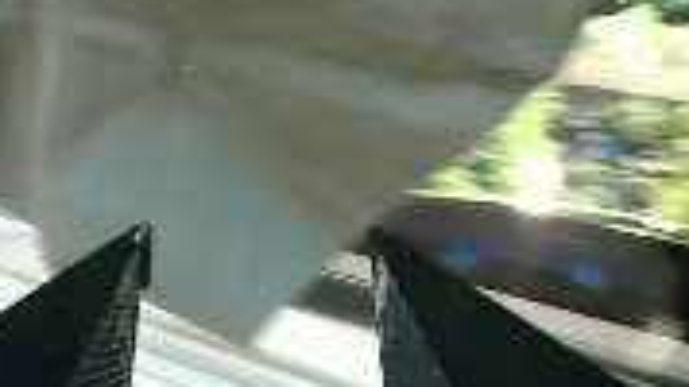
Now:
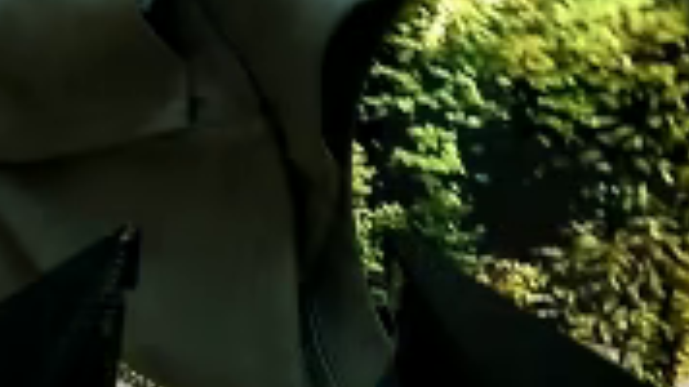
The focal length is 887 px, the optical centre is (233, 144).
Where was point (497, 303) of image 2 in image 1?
on the gripper
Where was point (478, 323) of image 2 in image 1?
on the gripper
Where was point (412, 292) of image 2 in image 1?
on the gripper
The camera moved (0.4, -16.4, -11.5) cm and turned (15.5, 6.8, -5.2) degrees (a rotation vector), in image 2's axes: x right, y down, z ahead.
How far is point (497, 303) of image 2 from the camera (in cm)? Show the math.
In image 1: it moves with the camera, so can't triangulate
Estimated depth ≈ 13.0 cm
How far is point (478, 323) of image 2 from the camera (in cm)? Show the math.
In image 1: it moves with the camera, so can't triangulate
Estimated depth ≈ 12.4 cm
